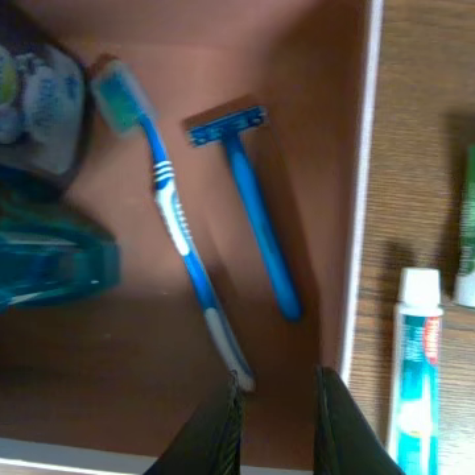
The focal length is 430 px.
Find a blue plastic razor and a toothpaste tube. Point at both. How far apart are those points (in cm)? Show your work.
Blue plastic razor: at (223, 129), depth ≈ 23.9 cm
Toothpaste tube: at (414, 414), depth ≈ 21.8 cm
Gap in the image plane ≈ 18.1 cm
Depth gap = 23.9 − 21.8 = 2.1 cm
Distance = √(gap in the image plane² + depth gap²) = √(18.1² + 2.1²) = 18.2 cm
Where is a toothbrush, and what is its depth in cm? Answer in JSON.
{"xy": [118, 93], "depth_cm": 24.0}
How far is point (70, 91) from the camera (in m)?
0.212
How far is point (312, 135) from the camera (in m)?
0.239
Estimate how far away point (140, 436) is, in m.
0.178
